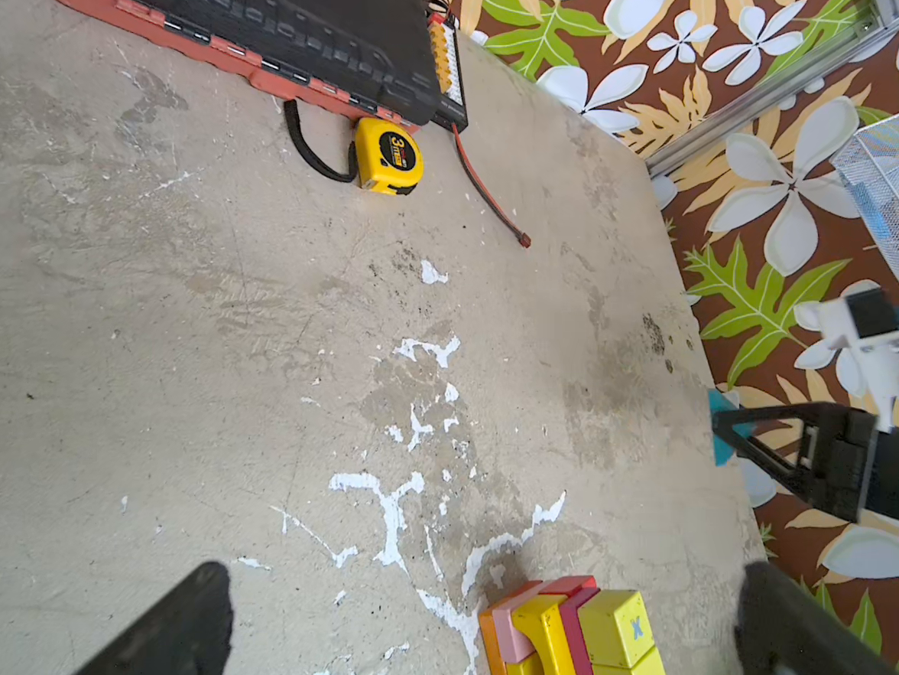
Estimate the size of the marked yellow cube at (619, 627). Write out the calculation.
Real size ~ 4.0 cm
Opposite edges: (584, 636), (649, 620)
Size in the image = sqrt((649 - 584)**2 + (636 - 620)**2) = 67 px
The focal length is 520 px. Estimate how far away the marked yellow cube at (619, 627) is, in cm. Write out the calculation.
Distance = focal length * real size / size in the image = 520 * 4.0 / 67 = 31.0 cm
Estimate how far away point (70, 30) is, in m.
0.302
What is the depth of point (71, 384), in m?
0.244
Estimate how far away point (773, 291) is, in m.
0.819
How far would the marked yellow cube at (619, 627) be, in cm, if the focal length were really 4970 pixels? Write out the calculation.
Distance = focal length * real size / size in the image = 4970 * 4.0 / 67 = 296.7 cm
